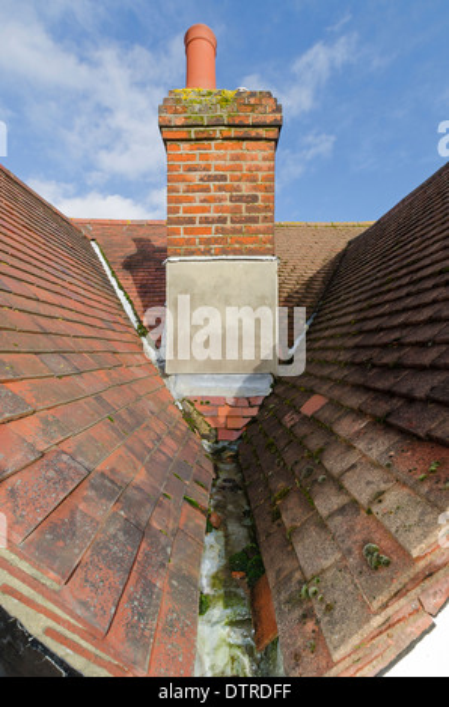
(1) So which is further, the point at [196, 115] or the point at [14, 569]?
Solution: The point at [196, 115].
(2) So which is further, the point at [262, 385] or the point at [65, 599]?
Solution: The point at [262, 385].
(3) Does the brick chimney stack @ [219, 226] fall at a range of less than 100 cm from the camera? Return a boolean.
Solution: False
